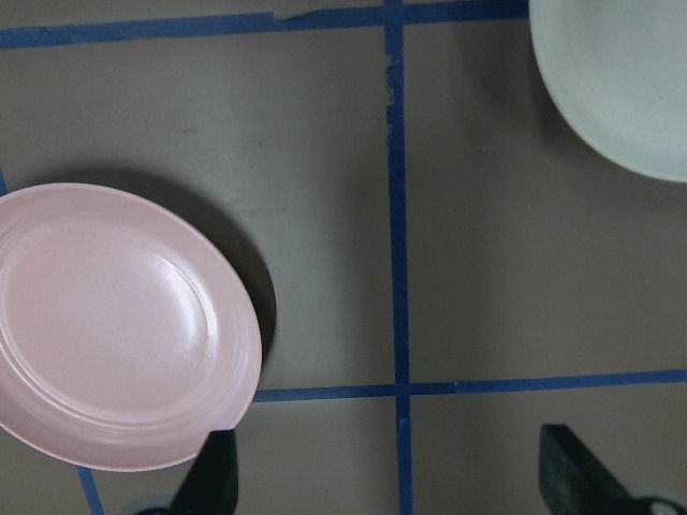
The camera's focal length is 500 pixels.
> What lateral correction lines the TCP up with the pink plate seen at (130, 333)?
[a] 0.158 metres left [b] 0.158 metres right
a
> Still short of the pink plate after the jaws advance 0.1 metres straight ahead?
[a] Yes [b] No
a
